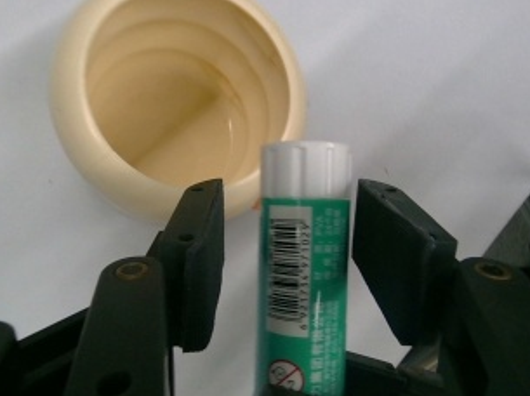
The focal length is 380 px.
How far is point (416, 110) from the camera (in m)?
0.31
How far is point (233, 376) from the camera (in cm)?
24.5
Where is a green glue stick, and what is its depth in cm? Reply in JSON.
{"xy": [306, 167], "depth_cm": 9.3}
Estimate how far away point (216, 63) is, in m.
0.20
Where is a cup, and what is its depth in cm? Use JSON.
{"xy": [178, 85], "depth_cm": 23.0}
